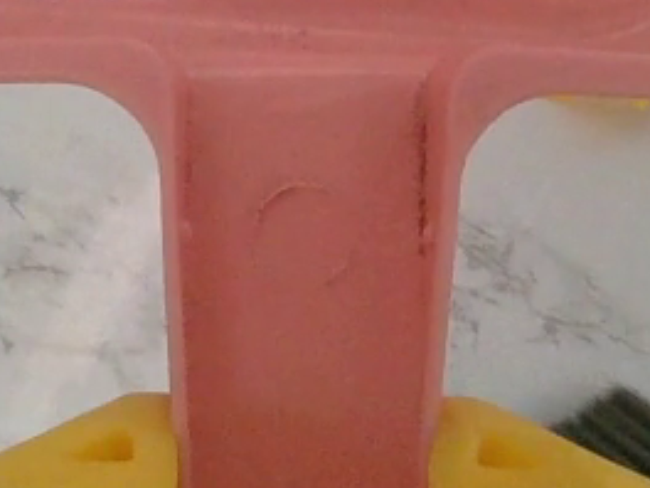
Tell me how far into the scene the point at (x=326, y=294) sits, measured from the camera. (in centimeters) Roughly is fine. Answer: Approximately 9 cm.
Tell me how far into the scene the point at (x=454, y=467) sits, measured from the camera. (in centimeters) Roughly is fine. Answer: Approximately 8 cm.
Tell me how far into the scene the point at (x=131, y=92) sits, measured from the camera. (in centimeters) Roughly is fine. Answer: Approximately 8 cm.
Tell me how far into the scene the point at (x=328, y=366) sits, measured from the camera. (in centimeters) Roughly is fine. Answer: Approximately 9 cm.
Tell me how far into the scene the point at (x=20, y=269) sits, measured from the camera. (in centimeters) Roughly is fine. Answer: Approximately 34 cm.
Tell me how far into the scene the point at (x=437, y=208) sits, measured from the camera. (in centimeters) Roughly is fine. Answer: Approximately 8 cm.
